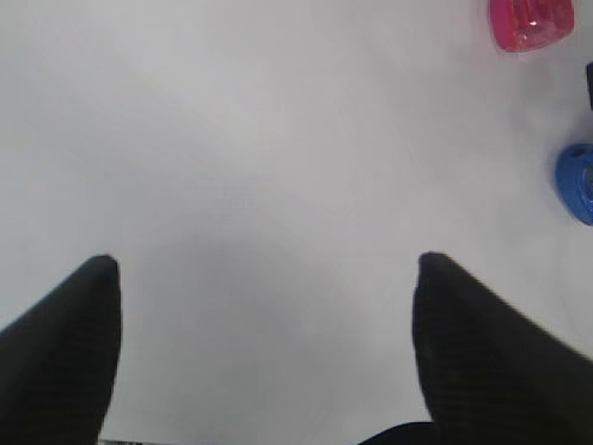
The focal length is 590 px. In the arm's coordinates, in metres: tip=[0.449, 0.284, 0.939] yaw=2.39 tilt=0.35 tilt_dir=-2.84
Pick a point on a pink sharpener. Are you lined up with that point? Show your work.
Pink sharpener: pixel (532, 6)
Spot straight below the gripper: (201, 182)
Gap right in the image ≈ 0.166 m
Gap up in the image ≈ 0.089 m
Image right, in the arm's axes = (cos(yaw), sin(yaw)) = (cos(2.39), sin(2.39)) = (-0.731, 0.683)
Image up, in the arm's axes = (-sin(yaw), cos(yaw)) = (-0.683, -0.731)
Move = gap right × image right + gap up × image up = 0.166 × (-0.731, 0.683) + 0.089 × (-0.683, -0.731) = (-0.182, 0.048) m
Target = tip + move = (0.449, 0.284) + (-0.182, 0.048) = (0.267, 0.332) m
Distance to move = √((-0.182)² + 0.048²) = 0.188 m
Lined up (within 0.02 m)? 0.188 ≥ 0.02, so no
